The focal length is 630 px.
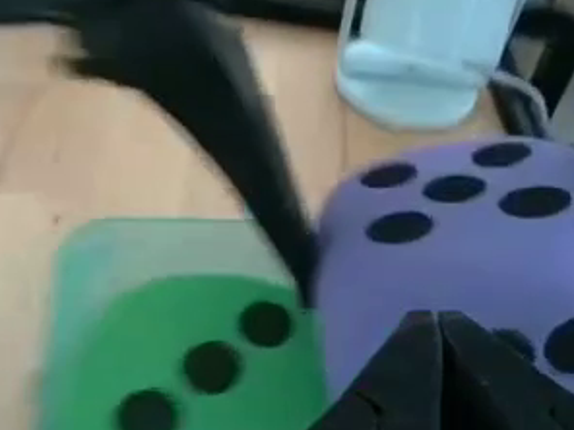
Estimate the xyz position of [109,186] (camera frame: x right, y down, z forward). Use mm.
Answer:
(-91, -14, 344)

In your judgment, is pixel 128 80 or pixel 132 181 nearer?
pixel 128 80

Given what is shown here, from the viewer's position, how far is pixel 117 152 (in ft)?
1.200

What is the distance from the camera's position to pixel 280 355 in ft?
0.601

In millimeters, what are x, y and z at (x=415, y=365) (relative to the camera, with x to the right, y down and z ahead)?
(17, 20, 81)

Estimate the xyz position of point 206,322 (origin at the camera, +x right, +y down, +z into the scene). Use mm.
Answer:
(-23, 32, 188)

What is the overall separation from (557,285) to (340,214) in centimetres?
5.8

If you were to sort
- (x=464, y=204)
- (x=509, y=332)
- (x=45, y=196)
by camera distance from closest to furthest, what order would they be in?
(x=509, y=332) < (x=464, y=204) < (x=45, y=196)

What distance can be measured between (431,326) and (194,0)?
0.079 m

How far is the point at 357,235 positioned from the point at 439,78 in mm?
308

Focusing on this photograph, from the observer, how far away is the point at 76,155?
0.359m

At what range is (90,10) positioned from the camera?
119mm

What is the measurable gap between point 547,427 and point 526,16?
0.495 metres

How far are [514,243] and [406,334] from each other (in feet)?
0.181

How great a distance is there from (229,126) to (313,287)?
46 mm

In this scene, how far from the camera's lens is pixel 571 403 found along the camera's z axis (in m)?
0.066

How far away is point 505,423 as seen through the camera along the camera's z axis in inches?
2.52

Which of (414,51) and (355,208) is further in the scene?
(414,51)

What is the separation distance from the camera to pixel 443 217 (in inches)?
5.81

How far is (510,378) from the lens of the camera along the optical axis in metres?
0.075

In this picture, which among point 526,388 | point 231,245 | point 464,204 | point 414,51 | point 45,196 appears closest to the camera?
point 526,388

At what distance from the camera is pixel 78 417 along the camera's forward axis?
16.8cm

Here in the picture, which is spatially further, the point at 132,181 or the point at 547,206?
the point at 132,181
